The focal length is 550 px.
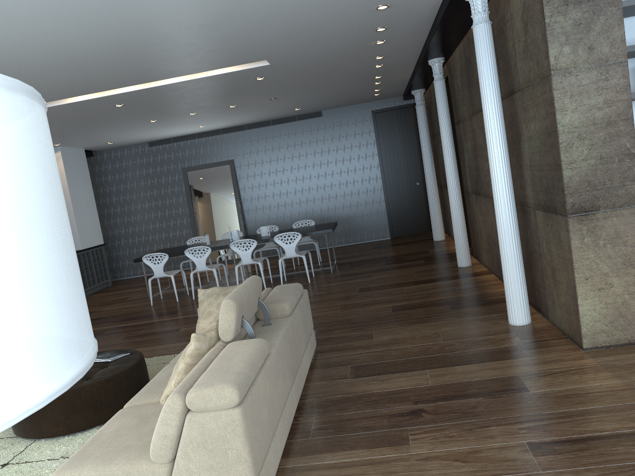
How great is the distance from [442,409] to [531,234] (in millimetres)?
2151

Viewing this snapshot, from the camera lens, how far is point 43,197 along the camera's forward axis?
0.66 metres

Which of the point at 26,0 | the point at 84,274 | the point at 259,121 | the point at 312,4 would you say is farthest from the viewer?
the point at 259,121

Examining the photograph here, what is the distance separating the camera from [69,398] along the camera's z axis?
3.95 metres

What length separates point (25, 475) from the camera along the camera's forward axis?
3.46 m

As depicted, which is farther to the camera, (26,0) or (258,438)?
(26,0)

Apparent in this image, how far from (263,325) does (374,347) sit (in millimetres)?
1375

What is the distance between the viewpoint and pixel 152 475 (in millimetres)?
2575

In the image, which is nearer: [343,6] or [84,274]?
[343,6]

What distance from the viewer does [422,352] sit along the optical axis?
4.55m

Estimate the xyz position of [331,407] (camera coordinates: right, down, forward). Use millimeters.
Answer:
(96, 1163, 3771)

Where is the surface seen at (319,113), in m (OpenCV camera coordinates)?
(0.05, -2.72, 11.95)

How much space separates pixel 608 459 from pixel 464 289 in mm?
3840

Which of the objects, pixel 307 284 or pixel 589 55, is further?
pixel 307 284

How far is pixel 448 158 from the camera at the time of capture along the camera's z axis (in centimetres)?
761

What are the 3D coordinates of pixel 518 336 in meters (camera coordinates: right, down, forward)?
(1.67, 0.82, 4.57)

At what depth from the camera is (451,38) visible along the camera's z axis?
6329mm

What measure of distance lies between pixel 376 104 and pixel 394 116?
0.49 m

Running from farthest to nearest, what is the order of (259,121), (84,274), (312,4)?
(259,121)
(84,274)
(312,4)

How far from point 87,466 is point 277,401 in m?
1.04

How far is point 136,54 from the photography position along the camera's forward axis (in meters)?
5.22

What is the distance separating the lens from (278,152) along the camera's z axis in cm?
1215

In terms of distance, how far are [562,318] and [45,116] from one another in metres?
4.41
